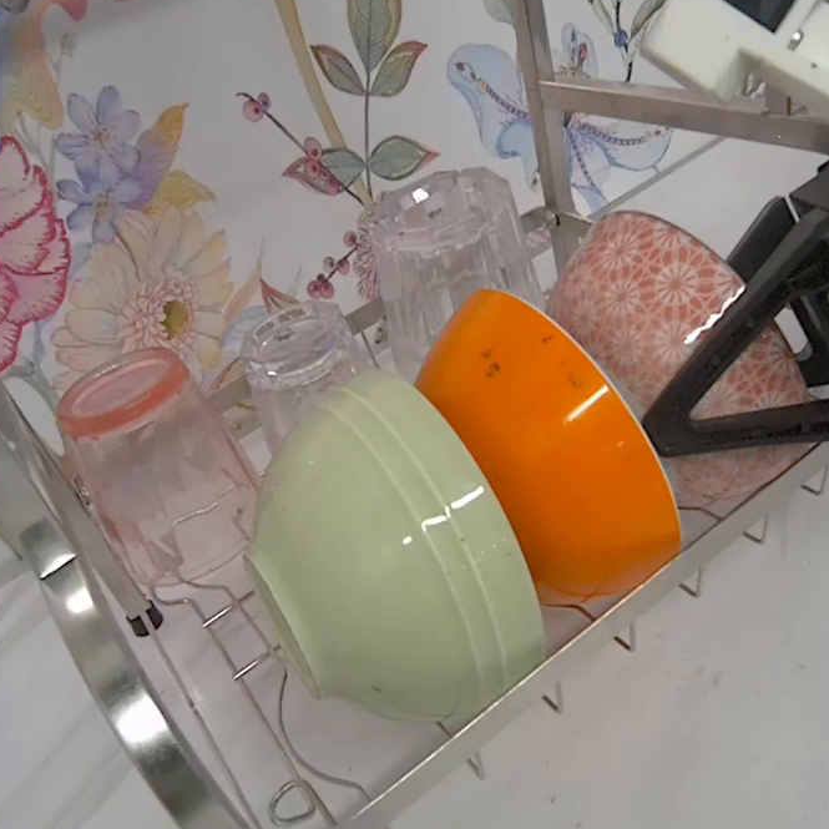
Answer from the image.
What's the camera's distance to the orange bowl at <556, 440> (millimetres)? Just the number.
260
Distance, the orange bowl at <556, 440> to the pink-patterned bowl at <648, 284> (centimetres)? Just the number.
6.6
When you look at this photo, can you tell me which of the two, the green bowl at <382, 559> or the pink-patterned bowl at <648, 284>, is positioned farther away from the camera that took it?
pink-patterned bowl
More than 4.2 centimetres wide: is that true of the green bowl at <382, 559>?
Yes
